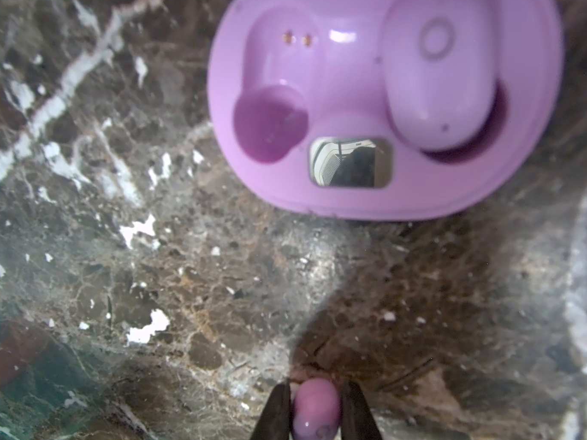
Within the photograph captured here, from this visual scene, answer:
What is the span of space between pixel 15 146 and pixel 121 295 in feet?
0.216

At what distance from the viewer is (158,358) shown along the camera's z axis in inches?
5.06

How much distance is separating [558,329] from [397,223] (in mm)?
44

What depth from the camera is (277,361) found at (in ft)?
0.333

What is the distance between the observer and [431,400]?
0.082 metres

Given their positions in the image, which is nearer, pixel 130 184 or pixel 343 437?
pixel 343 437

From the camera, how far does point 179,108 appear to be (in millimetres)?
85

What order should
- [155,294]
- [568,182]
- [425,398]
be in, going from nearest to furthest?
[568,182], [425,398], [155,294]

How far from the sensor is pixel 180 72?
82 millimetres

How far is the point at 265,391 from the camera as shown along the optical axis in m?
0.109

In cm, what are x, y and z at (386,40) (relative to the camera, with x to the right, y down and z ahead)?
(1.4, -2.5, 4.3)

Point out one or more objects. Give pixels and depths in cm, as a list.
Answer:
- lilac case (349, 207): 5.6 cm
- marble table (83, 278): 13.0 cm
- lilac earbud (315, 418): 8.1 cm

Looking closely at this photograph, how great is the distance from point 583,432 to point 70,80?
0.175 metres

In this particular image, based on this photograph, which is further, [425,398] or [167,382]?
[167,382]

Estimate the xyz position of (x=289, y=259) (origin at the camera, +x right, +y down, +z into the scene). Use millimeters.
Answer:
(-1, 11, 87)

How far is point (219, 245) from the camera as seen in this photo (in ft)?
0.313

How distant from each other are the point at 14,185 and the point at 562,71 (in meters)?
0.181

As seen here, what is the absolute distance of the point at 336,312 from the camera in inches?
3.37
